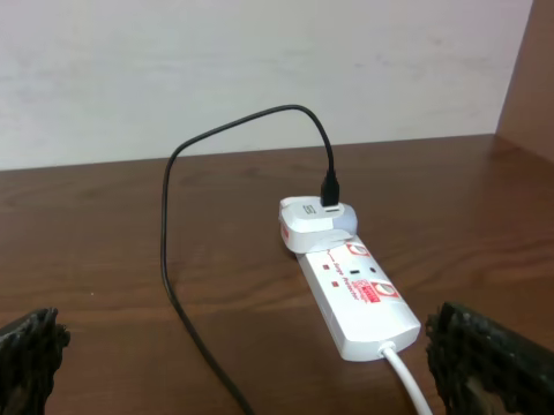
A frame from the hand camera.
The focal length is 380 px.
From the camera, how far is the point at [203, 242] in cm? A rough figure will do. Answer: 40 cm
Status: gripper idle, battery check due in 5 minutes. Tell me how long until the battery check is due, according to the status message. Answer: 5 minutes
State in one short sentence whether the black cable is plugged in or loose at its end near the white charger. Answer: The black cable is plugged into the charger.
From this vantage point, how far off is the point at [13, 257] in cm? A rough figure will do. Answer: 37 cm
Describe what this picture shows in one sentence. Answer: A white power strip with a charger plugged into it and a black cable attached sits on a dark brown wooden surface, with dark gripper fingers at the lower edges.
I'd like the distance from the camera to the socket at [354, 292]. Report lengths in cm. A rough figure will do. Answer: 31 cm
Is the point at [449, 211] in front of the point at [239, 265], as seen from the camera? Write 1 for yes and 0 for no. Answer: 0
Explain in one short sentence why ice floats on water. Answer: Ice floats because it is less dense than liquid water.
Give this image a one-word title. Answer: Charging
